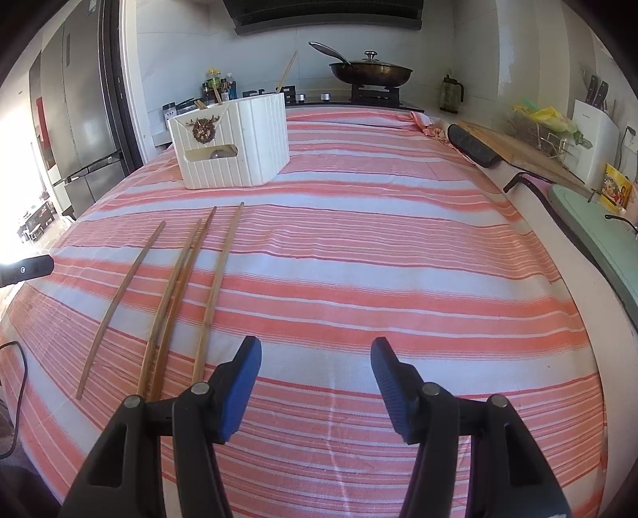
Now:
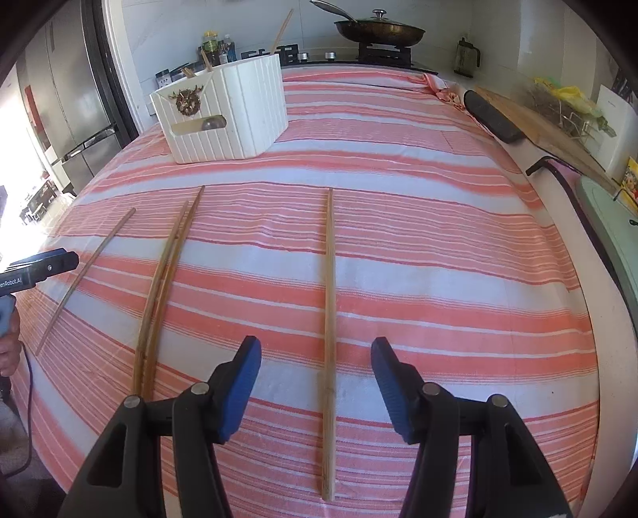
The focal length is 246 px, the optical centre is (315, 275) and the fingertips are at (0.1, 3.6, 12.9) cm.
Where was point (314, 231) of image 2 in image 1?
[317, 243]
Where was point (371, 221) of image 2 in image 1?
[365, 235]
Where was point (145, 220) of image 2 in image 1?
[157, 234]
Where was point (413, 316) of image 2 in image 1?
[407, 306]
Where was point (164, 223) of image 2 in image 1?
[177, 236]
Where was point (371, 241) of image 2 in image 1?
[366, 249]
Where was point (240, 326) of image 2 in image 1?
[251, 317]
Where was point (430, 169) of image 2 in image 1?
[417, 193]
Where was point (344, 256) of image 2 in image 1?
[344, 261]
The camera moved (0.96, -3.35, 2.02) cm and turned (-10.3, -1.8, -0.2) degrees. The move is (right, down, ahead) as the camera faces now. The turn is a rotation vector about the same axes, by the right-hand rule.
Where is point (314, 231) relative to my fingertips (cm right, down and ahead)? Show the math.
In image 1: (317, 243)
Lens distortion: small
Corrected for the turn = (317, 243) rotated by (10.3, 1.8, 0.2) degrees = (325, 196)
Shift in y = 196 − 231 = -35 px
Pixels from centre = 196 − 275 = -79 px
Depth = (focal length × move down − pixels from centre × move ahead) / shift = (246 × (-3.35) − (-79) × 2.02) / (-35) = (-824.1 − (-159.58)) / (-35) = -664.52 / (-35) = 19.0 cm
Right of the camera = (x − centre x) × depth / focal length = (314 − 315) × 19.0 / 246 = -0.1 cm
Down from the camera = (y − centre y) × depth / focal length = (231 − 275) × 19.0 / 246 = -3.4 cm
Offset = (right, down, depth) − fingertips = (-0.1, -3.4, 19.0) − (0.1, 3.6, 12.9) = (-0.2, -7.0, 6.1) cm
Between the fingers? no
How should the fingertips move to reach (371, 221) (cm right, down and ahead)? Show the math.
In image 1: (365, 235)
Lens distortion: small
Corrected for the turn = (365, 235) rotated by (10.3, 1.8, 0.2) degrees = (376, 187)
Shift in y = 187 − 221 = -34 px
Pixels from centre = 187 − 275 = -88 px
Depth = (focal length × move down − pixels from centre × move ahead) / shift = (246 × (-3.35) − (-88) × 2.02) / (-34) = (-824.1 − (-177.76)) / (-34) = -646.34 / (-34) = 19.0 cm
Right of the camera ≈ 4.5 cm
Down from the camera ≈ -4.3 cm
Offset = (right, down, depth) − fingertips = (4.5, -4.3, 19.0) − (0.1, 3.6, 12.9) = (4.4, -7.9, 6.1) cm
Between the fingers? no
